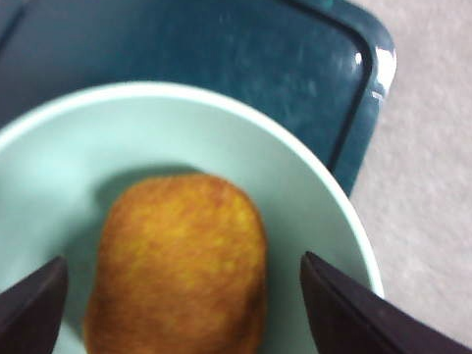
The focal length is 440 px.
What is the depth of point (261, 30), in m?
0.195
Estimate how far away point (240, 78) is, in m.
0.188
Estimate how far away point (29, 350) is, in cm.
9.9
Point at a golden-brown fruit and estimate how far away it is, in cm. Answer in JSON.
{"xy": [179, 282], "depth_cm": 11.1}
